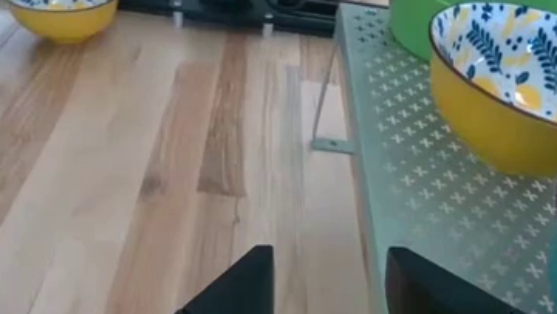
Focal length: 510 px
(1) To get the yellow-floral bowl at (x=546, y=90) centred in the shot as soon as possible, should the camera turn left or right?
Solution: right
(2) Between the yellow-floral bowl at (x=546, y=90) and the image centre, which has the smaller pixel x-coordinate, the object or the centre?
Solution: the centre
